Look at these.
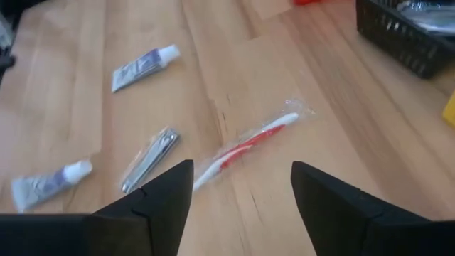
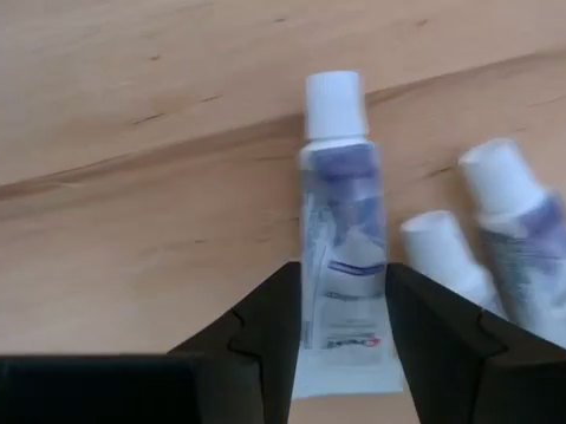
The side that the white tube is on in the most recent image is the right.
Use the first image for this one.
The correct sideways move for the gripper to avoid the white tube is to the right.
